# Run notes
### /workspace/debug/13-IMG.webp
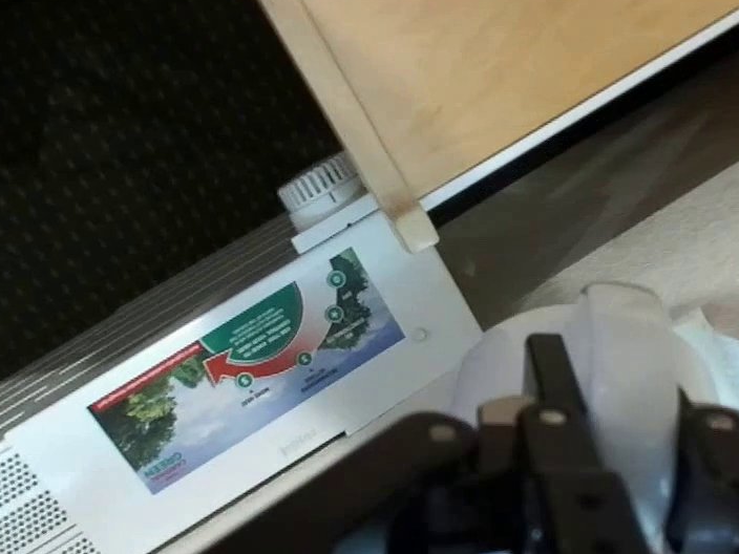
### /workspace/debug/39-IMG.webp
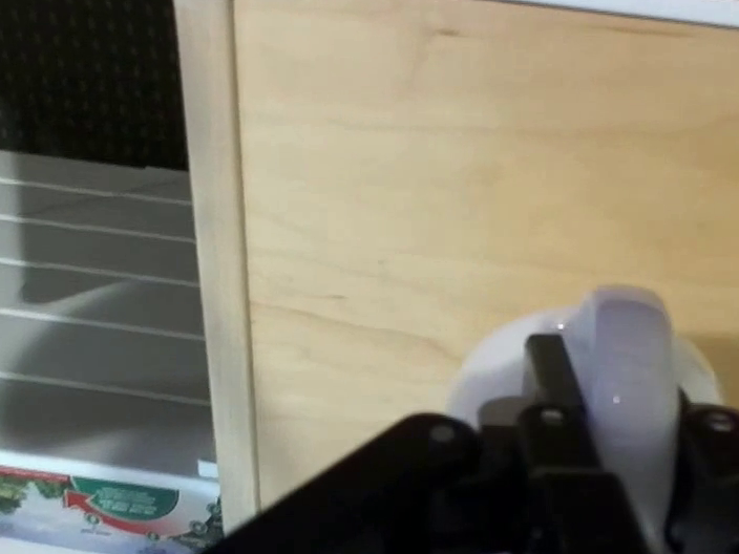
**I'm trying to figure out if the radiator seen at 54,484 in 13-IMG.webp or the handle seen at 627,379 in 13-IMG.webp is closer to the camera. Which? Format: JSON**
{"estimate": "handle"}

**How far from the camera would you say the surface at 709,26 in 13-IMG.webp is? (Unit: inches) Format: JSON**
{"estimate_in": 17.4}

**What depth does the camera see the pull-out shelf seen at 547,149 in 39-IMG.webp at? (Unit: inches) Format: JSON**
{"estimate_in": 10.8}

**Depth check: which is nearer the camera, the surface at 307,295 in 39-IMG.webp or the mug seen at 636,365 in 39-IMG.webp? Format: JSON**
{"estimate": "mug seen at 636,365 in 39-IMG.webp"}

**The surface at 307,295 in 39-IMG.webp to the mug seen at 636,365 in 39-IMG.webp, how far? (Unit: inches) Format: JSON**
{"estimate_in": 8.2}

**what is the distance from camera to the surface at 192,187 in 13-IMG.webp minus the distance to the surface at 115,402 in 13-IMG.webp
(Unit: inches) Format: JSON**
{"estimate_in": 25.1}

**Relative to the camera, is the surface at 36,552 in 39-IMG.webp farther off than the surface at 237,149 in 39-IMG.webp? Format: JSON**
{"estimate": true}

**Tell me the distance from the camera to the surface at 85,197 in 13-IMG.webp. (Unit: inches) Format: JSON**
{"estimate_in": 45.2}

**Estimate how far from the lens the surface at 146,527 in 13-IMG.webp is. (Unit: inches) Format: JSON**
{"estimate_in": 21.9}

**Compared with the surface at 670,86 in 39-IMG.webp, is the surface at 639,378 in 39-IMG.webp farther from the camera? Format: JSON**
{"estimate": false}

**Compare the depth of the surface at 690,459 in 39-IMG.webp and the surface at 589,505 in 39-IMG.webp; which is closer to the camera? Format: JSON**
{"estimate": "surface at 589,505 in 39-IMG.webp"}

